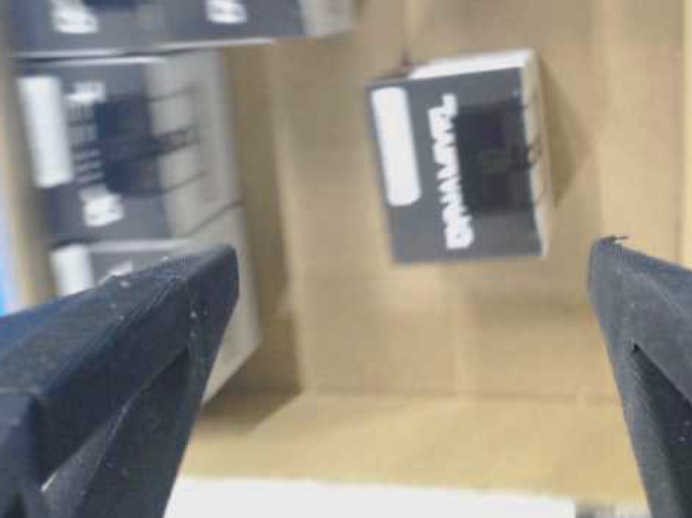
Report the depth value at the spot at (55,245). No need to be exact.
Approximately 0.33 metres.
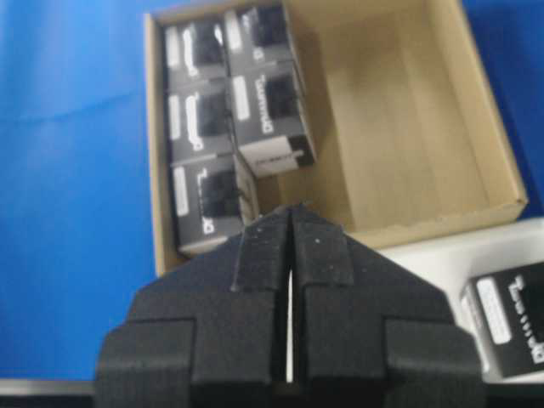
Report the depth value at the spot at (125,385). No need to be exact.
Approximately 0.08 metres.
